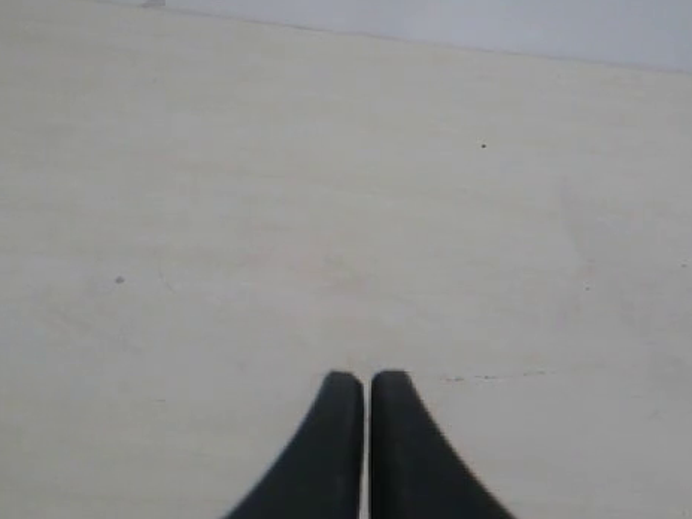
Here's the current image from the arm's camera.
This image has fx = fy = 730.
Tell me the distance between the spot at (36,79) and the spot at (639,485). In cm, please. Around 46.9 centimeters.
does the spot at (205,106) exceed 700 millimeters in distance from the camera Nope.
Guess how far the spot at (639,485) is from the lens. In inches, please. Around 11.9 inches.
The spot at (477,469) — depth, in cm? Around 30.3 centimeters.
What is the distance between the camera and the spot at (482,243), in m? Around 0.424 meters.
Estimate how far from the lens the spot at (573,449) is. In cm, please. Around 31.4 centimeters.
